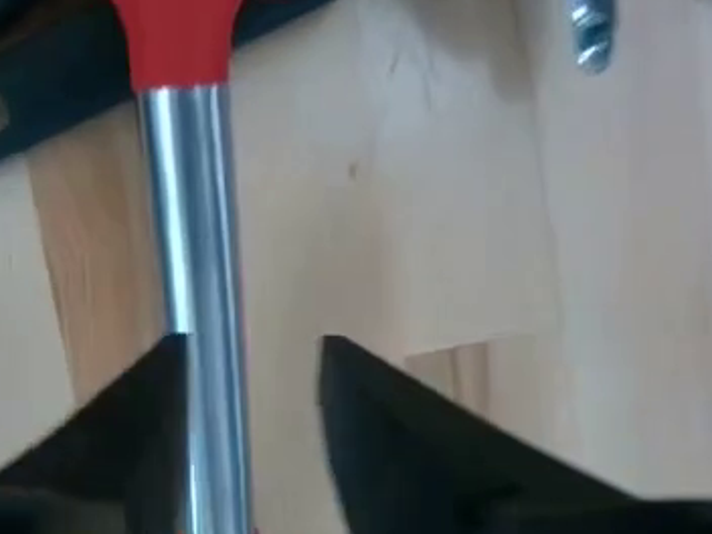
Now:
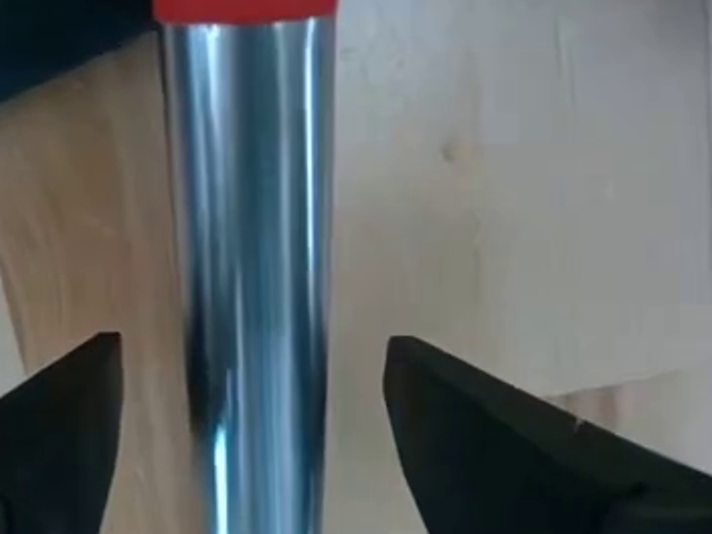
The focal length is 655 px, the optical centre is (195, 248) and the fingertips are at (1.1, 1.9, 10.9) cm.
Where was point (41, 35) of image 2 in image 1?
[73, 96]
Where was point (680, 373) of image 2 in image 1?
[533, 336]
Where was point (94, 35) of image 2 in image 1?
[107, 95]
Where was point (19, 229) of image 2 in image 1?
[58, 229]
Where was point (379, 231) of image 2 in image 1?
[309, 227]
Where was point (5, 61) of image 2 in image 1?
[51, 112]
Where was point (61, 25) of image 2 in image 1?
[86, 89]
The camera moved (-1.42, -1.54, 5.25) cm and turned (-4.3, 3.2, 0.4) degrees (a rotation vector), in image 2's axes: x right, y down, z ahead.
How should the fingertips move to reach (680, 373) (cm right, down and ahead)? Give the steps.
Match in image 1: (533, 336)
Lens distortion: small
With the camera's turn undone = (533, 336) rotated by (4.3, -3.2, -0.4) degrees = (486, 283)
Shift in x = 486 - 680 = -194 px
Pixels from centre = 486 - 195 = 291 px
Depth = (focal length · move right - pixels from centre · move ahead) / shift = (655 · (-1.42) - 291 · 5.25) / (-194) = (-930.1 - 1527.75) / (-194) = -2457.85 / (-194) = 12.7 cm
Right of the camera = (x - centre x) · depth / focal length = (680 - 195) · 12.7 / 655 = 9.4 cm
Down from the camera = (y - centre y) · depth / focal length = (373 - 248) · 12.7 / 655 = 2.4 cm
Offset = (right, down, depth) - fingertips = (9.4, 2.4, 12.7) - (1.1, 1.9, 10.9) = (8.3, 0.5, 1.8) cm
Between the fingers? no
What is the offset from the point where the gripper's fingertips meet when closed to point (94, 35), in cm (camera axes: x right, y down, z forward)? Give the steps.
Match in image 1: (107, 95)
Lens distortion: small
With the camera's turn undone = (107, 95) rotated by (4.3, -3.2, -0.4) degrees = (66, 41)
Shift in x = 66 - 94 = -28 px
Pixels from centre = 66 - 195 = -129 px
Depth = (focal length · move right - pixels from centre · move ahead) / shift = (655 · (-1.42) - (-129) · 5.25) / (-28) = (-930.1 - (-677.25)) / (-28) = -252.85 / (-28) = 9.0 cm
Right of the camera = (x - centre x) · depth / focal length = (94 - 195) · 9.0 / 655 = -1.4 cm
Down from the camera = (y - centre y) · depth / focal length = (35 - 248) · 9.0 / 655 = -2.9 cm
Offset = (right, down, depth) - fingertips = (-1.4, -2.9, 9.0) - (1.1, 1.9, 10.9) = (-2.5, -4.8, -1.9) cm
Between the fingers? no
